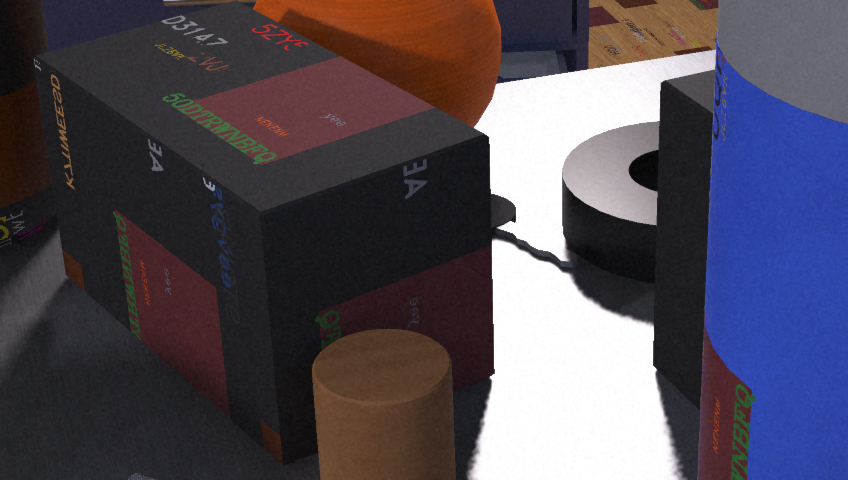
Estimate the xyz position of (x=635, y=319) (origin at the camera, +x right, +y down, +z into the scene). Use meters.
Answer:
(0.059, 0.022, 0.496)

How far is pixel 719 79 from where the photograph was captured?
0.281 m

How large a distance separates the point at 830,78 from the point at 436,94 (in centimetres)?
29.9

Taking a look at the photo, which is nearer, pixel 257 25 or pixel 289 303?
pixel 289 303

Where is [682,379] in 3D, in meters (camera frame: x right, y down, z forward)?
(0.067, 0.036, 0.460)

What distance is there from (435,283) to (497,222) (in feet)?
0.326

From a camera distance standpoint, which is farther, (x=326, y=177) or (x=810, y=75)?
(x=326, y=177)

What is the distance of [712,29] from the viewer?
10.203 ft

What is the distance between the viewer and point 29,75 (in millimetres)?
529

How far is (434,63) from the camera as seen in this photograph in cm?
54.2

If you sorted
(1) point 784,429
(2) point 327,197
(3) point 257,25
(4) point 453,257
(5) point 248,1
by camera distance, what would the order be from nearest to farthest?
(1) point 784,429, (2) point 327,197, (4) point 453,257, (3) point 257,25, (5) point 248,1

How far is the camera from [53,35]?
1.781 m

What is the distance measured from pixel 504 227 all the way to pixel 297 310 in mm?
131

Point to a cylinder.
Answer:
[384, 407]

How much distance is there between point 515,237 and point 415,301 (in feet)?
0.319

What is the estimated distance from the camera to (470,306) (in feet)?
1.503

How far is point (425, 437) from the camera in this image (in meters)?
0.413

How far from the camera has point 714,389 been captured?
302 millimetres
